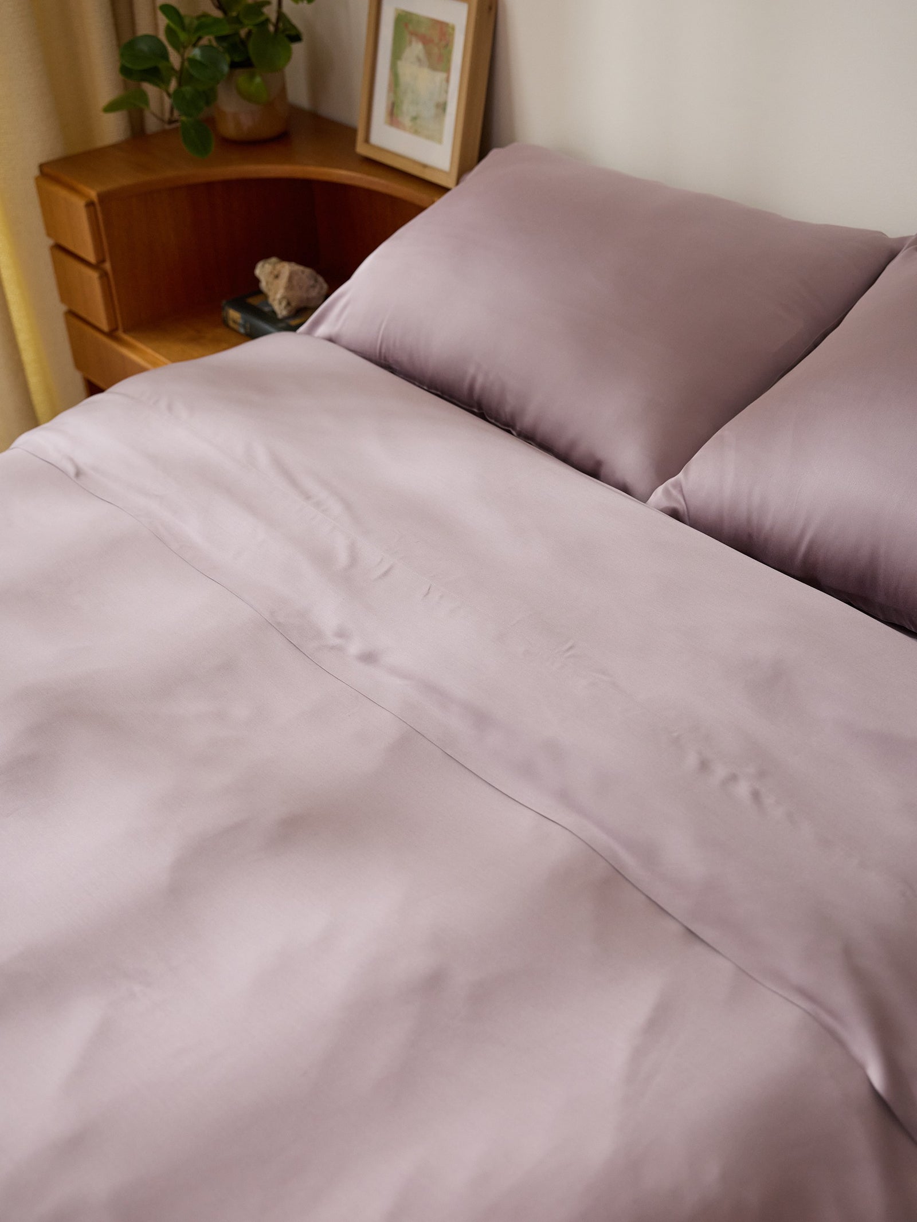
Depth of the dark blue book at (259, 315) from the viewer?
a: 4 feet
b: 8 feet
b: 8 feet
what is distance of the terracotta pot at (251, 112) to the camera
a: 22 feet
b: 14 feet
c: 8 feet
c: 8 feet
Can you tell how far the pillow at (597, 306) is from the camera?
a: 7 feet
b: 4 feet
a: 7 feet
